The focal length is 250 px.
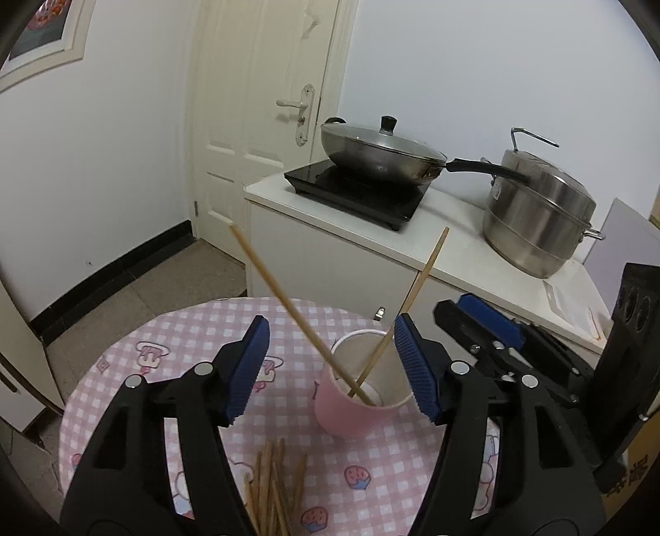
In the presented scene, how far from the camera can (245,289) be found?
4.328 ft

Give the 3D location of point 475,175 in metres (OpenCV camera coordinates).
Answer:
(0.473, -0.259, 0.718)

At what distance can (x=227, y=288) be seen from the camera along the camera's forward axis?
1296mm

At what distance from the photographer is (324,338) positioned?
1.092 ft

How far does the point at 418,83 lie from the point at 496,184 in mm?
427

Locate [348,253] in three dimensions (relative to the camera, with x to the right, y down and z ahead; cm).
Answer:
(3.0, -0.1, 46.9)

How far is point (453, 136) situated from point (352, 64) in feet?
1.391

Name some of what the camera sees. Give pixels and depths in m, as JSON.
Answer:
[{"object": "lidded wok", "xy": [384, 153], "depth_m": 0.462}, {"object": "white counter", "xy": [454, 256], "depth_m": 0.444}, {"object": "pink checked table", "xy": [173, 346], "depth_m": 0.269}, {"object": "steel steamer pot", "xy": [536, 210], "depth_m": 0.388}, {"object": "white door", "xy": [264, 124], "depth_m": 0.981}, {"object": "pink paper cup", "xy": [355, 417], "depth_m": 0.175}]

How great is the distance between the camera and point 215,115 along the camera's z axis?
107.2cm

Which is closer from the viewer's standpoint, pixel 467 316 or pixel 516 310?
pixel 467 316

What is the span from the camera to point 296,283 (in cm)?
56.6

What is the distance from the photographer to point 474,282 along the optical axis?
386mm

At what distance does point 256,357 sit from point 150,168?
5.040 ft

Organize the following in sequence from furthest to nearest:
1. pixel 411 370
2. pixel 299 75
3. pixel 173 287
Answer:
pixel 173 287 > pixel 299 75 > pixel 411 370

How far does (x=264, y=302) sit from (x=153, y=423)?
320mm

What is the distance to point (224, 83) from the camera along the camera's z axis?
961 mm

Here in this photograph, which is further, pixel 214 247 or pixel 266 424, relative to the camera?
pixel 214 247

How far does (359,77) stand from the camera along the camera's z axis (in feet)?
2.361
